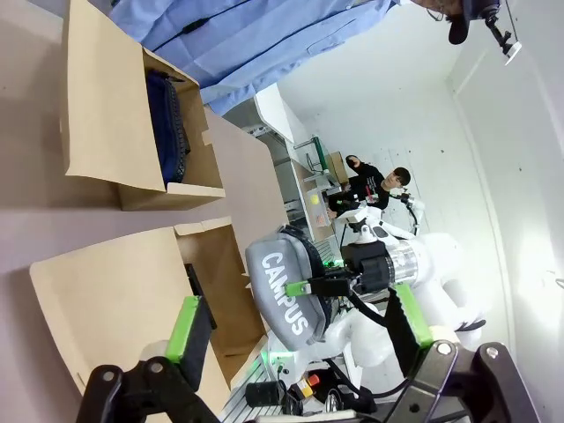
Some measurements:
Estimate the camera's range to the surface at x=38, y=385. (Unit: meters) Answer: About 0.22 meters
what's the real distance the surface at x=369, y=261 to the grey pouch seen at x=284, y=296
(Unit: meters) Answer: About 0.15 meters
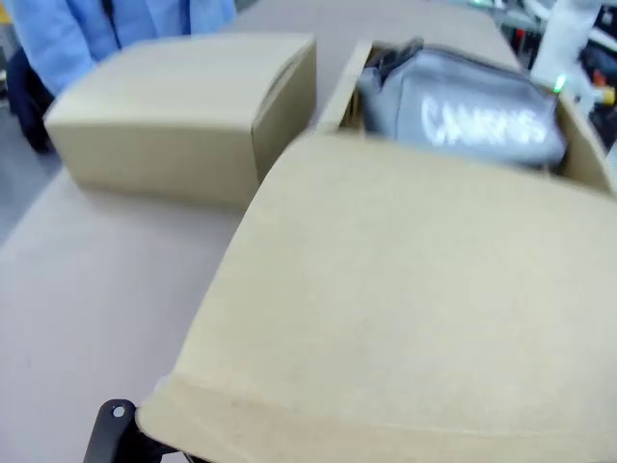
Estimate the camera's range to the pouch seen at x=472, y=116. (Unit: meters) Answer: About 0.26 meters
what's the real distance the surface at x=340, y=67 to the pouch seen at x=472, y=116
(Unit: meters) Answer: About 0.27 meters
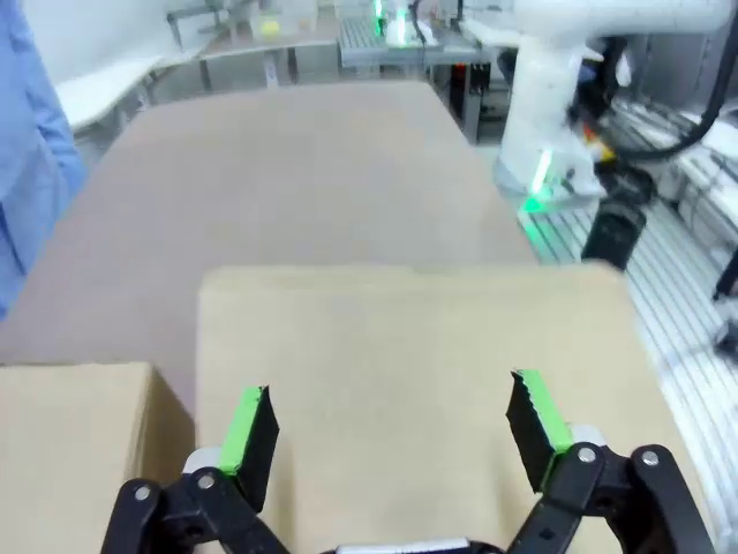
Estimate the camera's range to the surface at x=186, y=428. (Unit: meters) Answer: About 0.24 meters
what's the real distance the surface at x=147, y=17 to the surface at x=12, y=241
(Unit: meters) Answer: About 2.62 meters
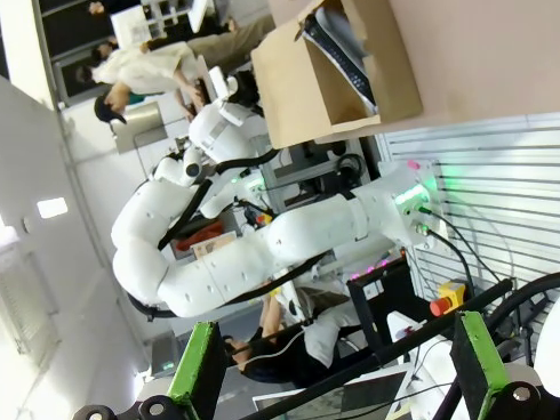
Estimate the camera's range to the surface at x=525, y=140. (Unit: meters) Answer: About 0.61 meters
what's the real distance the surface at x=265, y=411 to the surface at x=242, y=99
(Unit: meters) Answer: About 0.72 meters
